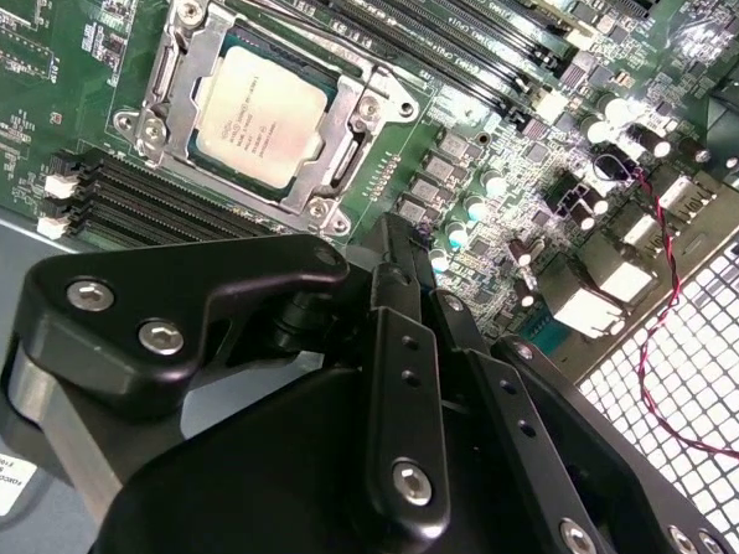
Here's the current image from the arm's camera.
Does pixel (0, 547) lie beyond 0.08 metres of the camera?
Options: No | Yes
Yes
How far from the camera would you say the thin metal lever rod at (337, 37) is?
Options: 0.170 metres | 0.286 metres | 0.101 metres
0.170 metres
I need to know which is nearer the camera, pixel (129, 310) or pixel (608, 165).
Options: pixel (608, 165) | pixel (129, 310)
pixel (129, 310)
